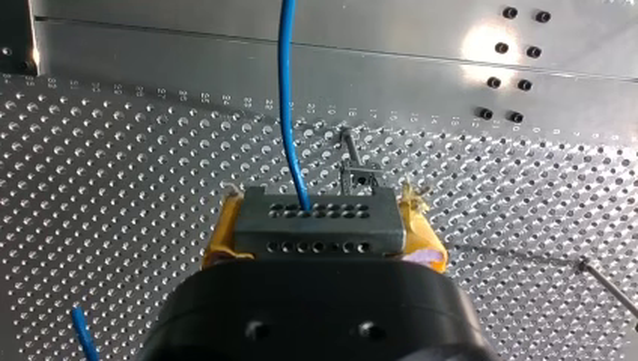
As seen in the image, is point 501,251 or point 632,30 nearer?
point 632,30

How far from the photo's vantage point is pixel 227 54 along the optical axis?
40.9 centimetres

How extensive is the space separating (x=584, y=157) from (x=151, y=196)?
1.434ft

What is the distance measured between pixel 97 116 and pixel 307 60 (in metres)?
0.206

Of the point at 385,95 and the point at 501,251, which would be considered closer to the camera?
the point at 385,95

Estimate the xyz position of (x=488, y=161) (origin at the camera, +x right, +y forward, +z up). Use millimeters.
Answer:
(171, 451, 24)

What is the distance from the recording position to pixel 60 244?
0.477 m

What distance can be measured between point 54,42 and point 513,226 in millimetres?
479

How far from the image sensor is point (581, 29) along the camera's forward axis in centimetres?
40.6

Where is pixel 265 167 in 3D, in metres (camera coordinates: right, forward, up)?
(-0.052, 0.453, 0.018)

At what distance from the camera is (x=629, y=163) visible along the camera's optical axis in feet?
1.492

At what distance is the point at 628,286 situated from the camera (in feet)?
1.672

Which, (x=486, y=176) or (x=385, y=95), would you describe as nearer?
(x=385, y=95)

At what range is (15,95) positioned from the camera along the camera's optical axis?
41.8 centimetres

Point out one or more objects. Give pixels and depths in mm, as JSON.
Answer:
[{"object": "grey connector", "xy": [331, 235], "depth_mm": 109}]

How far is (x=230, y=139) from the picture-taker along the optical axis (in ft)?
1.436

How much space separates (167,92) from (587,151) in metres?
0.412

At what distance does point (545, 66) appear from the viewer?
0.418 metres
